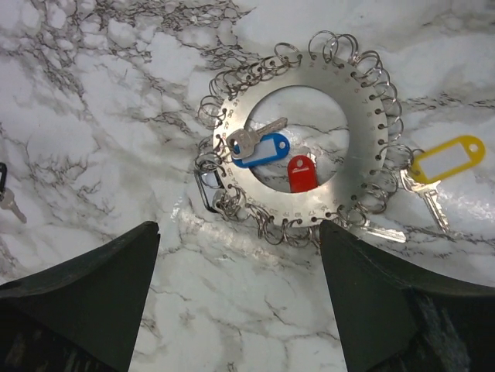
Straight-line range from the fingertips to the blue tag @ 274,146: 0.118 m.
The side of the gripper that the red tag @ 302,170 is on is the right.
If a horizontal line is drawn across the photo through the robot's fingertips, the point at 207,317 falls below it.
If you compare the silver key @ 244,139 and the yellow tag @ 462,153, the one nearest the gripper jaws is the silver key.
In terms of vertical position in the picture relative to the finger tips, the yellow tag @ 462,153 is further up.
